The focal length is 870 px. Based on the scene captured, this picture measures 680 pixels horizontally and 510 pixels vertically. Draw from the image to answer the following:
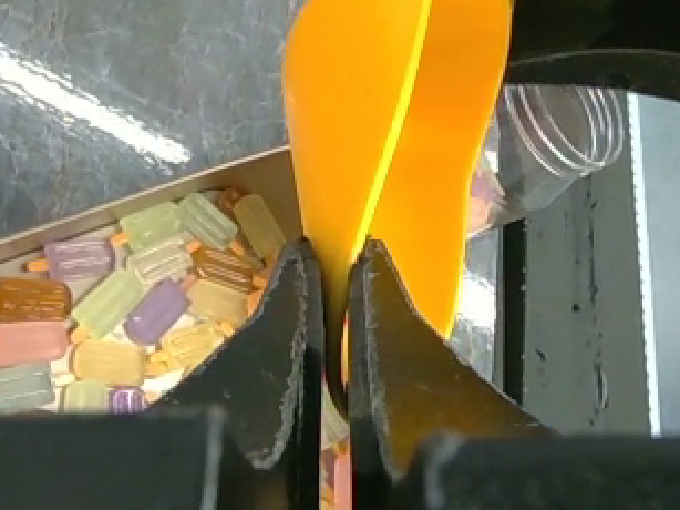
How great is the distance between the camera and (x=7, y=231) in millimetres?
318

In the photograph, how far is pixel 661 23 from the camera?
0.215m

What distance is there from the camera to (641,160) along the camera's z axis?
2.110 ft

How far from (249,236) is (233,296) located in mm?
28

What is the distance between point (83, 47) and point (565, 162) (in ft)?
0.677

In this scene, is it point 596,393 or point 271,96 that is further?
point 596,393

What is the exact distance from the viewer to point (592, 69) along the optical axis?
0.747ft

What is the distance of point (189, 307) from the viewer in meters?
0.353

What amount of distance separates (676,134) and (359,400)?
2.216 ft

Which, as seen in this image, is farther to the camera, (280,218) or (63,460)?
(280,218)

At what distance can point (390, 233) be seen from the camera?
0.184 meters

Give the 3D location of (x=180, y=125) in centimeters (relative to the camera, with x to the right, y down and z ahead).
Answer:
(-7.0, -5.8, 38.1)

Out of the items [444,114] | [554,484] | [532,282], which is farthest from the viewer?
[532,282]

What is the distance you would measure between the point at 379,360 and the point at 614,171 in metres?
0.552

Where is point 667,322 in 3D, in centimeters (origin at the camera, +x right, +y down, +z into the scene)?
(22.3, 4.5, 59.6)

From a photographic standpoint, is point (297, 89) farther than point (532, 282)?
No

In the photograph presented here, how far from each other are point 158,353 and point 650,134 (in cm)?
46.9

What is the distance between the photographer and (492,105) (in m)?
0.211

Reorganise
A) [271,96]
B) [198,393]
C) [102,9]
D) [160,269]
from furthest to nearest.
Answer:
[271,96] → [102,9] → [160,269] → [198,393]

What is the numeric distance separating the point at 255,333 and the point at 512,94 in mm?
282

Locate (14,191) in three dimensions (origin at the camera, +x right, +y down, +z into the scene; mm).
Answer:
(-121, -24, 324)

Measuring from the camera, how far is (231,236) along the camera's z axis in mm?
374

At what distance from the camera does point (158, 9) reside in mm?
391
